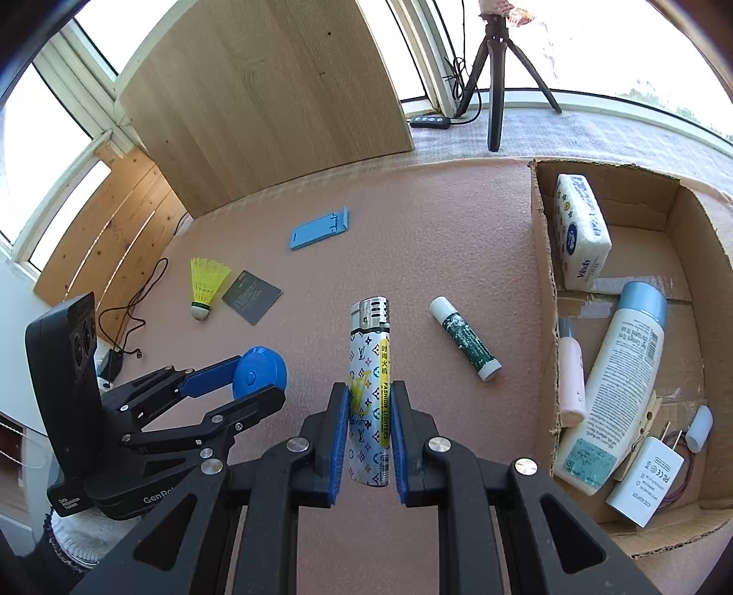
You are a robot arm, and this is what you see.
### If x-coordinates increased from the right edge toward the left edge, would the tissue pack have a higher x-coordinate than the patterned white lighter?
No.

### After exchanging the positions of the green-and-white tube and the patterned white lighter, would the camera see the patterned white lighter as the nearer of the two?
No.

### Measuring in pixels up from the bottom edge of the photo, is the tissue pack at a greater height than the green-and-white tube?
Yes.

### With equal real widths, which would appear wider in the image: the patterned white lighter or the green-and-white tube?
The patterned white lighter.

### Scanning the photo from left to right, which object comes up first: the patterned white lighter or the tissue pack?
The patterned white lighter.

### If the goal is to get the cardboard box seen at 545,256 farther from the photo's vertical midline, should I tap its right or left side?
Left.

